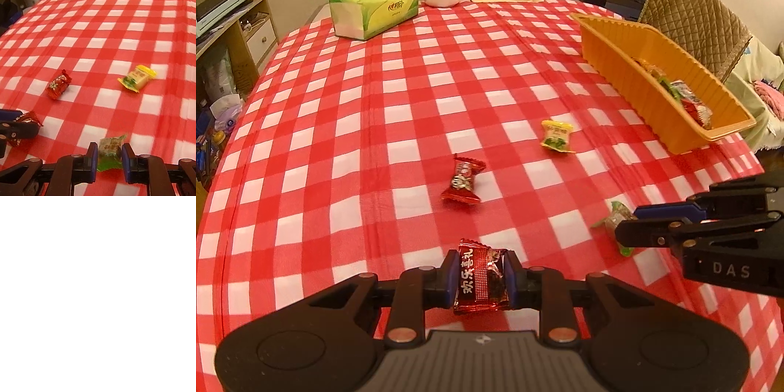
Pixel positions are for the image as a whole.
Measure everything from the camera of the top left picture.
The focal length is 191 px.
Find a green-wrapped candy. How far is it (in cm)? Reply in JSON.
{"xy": [109, 149], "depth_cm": 14.1}
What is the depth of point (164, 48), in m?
0.275
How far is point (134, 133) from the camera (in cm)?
20.2
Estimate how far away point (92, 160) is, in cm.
10.0
